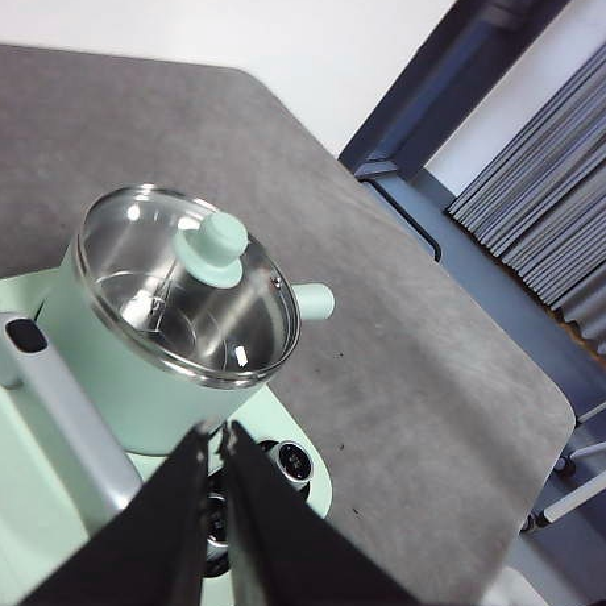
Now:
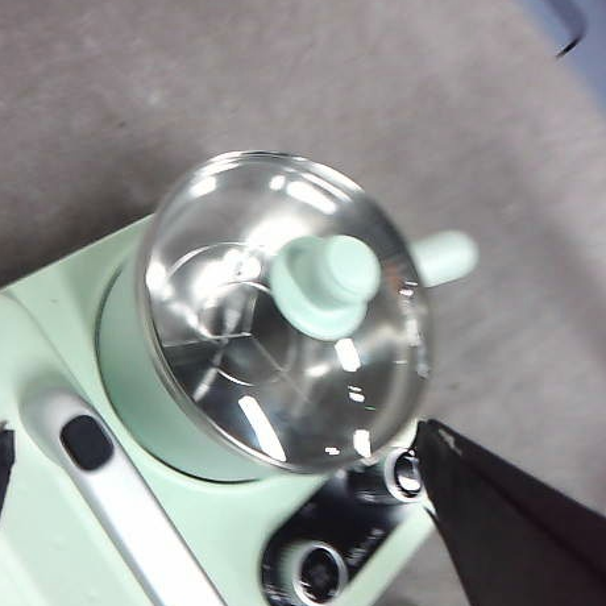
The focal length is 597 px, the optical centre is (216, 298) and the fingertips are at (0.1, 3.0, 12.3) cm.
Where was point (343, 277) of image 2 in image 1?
[222, 230]
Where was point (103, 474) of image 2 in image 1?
[39, 358]
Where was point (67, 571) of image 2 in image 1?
out of view
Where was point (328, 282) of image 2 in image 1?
[213, 235]
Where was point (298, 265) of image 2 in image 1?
[193, 238]
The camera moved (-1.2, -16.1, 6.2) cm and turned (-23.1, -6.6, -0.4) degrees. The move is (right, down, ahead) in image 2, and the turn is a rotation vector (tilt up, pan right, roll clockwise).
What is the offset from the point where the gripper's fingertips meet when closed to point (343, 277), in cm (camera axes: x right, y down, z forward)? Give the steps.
In image 1: (222, 230)
Lens distortion: small
With the camera's turn undone = (222, 230) rotated by (23.1, 6.6, 0.4) degrees = (300, -43)
Shift in y = -43 − 277 = -320 px
Pixels from centre = -43 − 298 = -341 px
Depth = (focal length × move down − pixels from centre × move ahead) ÷ shift = (597 × (-16.1) − (-341) × 6.2) ÷ (-320) = (-9611.7 − (-2114.2)) ÷ (-320) = -7497.5 ÷ (-320) = 23.4 cm
Right of the camera = (x − centre x) × depth ÷ focal length = (343 − 216) × 23.4 ÷ 597 = 5.0 cm
Down from the camera = (y − centre y) × depth ÷ focal length = (277 − 298) × 23.4 ÷ 597 = -0.8 cm
Offset = (right, down, depth) − fingertips = (5.0, -0.8, 23.4) − (0.1, 3.0, 12.3) = (4.9, -3.8, 11.1) cm
Between the fingers? no
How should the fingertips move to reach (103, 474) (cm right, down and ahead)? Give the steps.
In image 1: (39, 358)
Lens distortion: small
With the camera's turn undone = (39, 358) rotated by (23.1, 6.6, 0.4) degrees = (107, 112)
Shift in y = 112 − 474 = -362 px
Pixels from centre = 112 − 298 = -186 px
Depth = (focal length × move down − pixels from centre × move ahead) ÷ shift = (597 × (-16.1) − (-186) × 6.2) ÷ (-362) = (-9611.7 − (-1153.2)) ÷ (-362) = -8458.5 ÷ (-362) = 23.4 cm
Right of the camera = (x − centre x) × depth ÷ focal length = (103 − 216) × 23.4 ÷ 597 = -4.4 cm
Down from the camera = (y − centre y) × depth ÷ focal length = (474 − 298) × 23.4 ÷ 597 = 6.9 cm
Offset = (right, down, depth) − fingertips = (-4.4, 6.9, 23.4) − (0.1, 3.0, 12.3) = (-4.5, 3.9, 11.1) cm
Between the fingers? no
